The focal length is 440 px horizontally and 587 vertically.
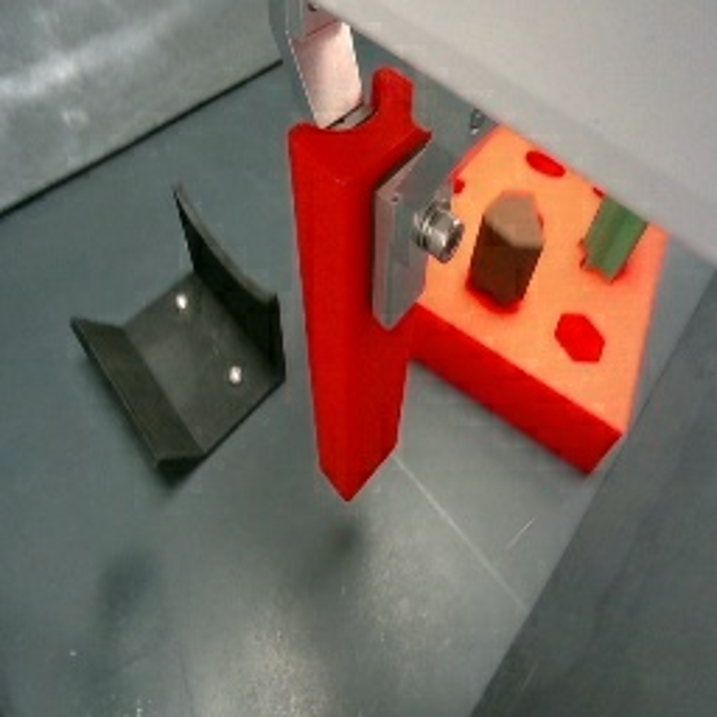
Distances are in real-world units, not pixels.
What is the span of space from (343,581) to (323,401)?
12.8 centimetres

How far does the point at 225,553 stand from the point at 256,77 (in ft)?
1.44

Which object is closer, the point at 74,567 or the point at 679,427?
the point at 74,567

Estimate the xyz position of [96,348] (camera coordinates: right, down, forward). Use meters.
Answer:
(-0.180, -0.005, 0.308)

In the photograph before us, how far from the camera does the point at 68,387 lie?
1.099ft

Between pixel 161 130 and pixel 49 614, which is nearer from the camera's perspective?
pixel 49 614

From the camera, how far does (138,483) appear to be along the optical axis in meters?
0.30

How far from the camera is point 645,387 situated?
1.155ft

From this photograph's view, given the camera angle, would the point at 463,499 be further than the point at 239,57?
No

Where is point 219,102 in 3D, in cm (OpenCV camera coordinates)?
(-15.4, -22.7, 51.2)

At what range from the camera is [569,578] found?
268mm

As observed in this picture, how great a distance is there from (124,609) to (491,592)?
0.755ft

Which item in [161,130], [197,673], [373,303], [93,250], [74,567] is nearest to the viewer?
[373,303]

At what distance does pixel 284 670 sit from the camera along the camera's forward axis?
0.26 metres

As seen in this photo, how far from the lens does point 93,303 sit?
372 mm

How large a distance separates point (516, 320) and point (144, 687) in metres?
0.30

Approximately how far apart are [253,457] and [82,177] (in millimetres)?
310

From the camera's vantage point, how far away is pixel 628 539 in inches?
10.44

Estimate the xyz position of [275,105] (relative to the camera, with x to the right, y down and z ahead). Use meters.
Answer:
(-0.088, -0.224, 0.513)

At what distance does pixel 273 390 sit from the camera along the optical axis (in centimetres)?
33.8

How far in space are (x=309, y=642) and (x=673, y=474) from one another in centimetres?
24.5

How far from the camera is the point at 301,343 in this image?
36.1cm

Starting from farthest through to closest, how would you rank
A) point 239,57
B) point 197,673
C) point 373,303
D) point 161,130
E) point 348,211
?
point 239,57, point 161,130, point 197,673, point 373,303, point 348,211
